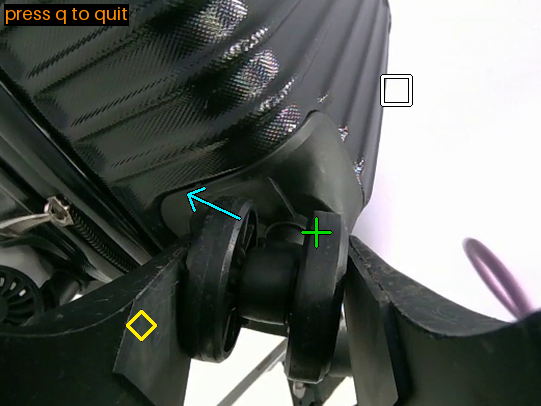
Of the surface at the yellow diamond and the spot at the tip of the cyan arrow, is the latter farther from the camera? yes
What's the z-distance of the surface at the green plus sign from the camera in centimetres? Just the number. 11.9
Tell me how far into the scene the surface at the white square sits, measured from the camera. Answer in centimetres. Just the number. 76.5
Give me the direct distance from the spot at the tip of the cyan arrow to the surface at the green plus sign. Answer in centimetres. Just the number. 15.0
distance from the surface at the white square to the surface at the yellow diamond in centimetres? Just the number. 76.9
